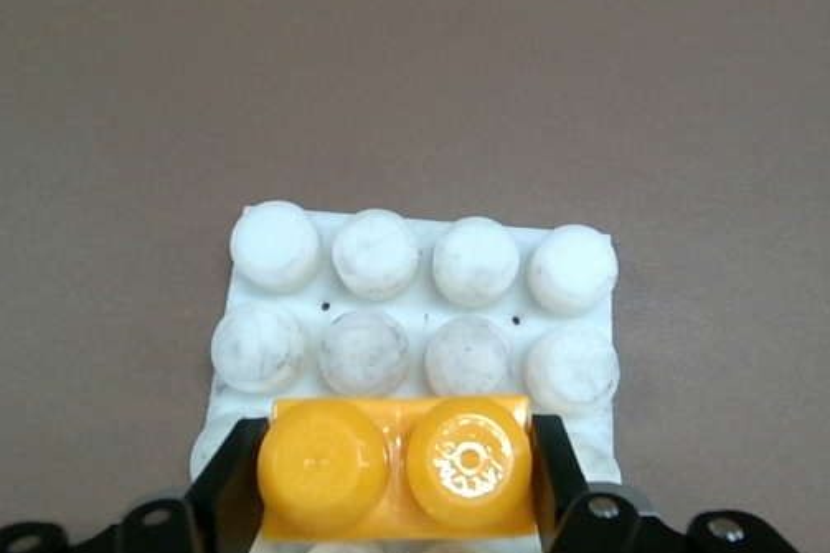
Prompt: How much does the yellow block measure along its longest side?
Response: 2 inches or so.

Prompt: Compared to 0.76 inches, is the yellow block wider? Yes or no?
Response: Yes.

